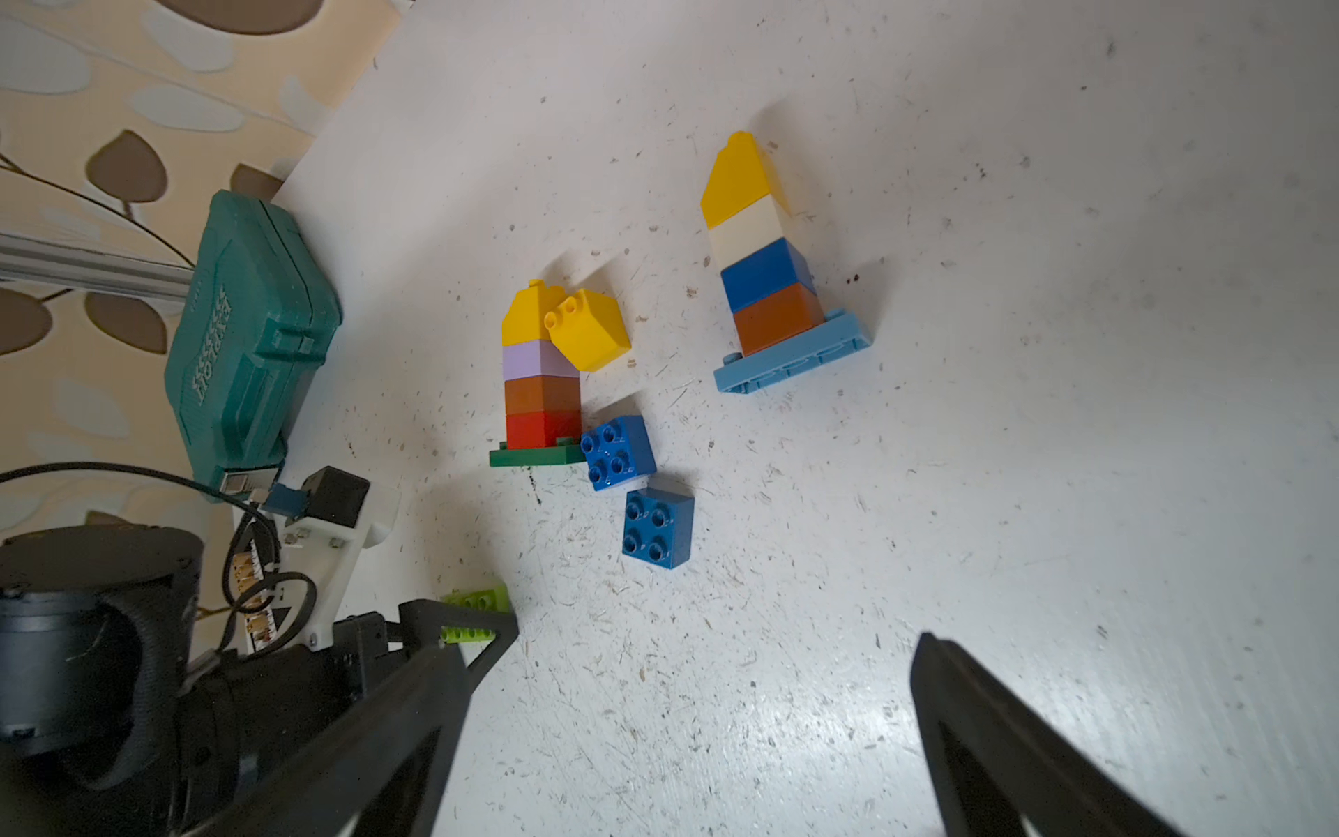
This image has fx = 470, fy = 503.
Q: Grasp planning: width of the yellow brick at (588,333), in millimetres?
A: 41 mm
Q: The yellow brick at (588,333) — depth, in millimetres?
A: 261 mm
